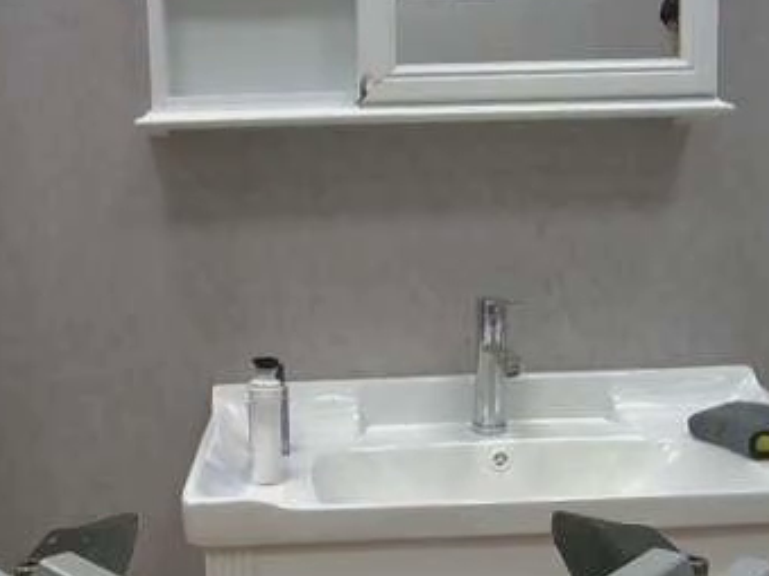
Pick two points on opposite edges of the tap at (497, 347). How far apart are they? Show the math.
Actual span ≈ 19.4 cm
Edge pixels: (494, 435), (500, 300)
Span in pixels = sqrt((500 - 494)^2 + (435 - 300)^2) = 135 px
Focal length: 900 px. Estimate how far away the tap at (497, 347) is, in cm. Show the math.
Distance = focal length * actual span / span in pixels = 900 * 19.4 / 135 = 129.3 cm
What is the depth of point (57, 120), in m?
1.265
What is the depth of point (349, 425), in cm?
126.0
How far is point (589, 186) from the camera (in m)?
1.292
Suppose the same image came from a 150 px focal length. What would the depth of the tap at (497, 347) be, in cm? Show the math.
Distance = focal length * actual span / span in pixels = 150 * 19.4 / 135 = 21.6 cm
